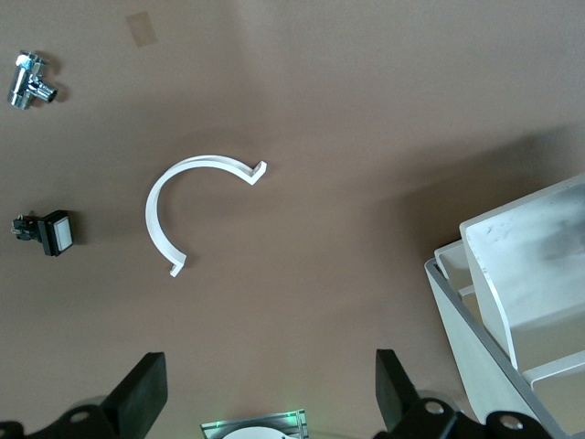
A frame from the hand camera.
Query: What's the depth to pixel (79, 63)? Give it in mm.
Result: 377
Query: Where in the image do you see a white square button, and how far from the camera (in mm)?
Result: (50, 232), 428 mm
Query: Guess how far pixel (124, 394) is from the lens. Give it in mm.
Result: 116
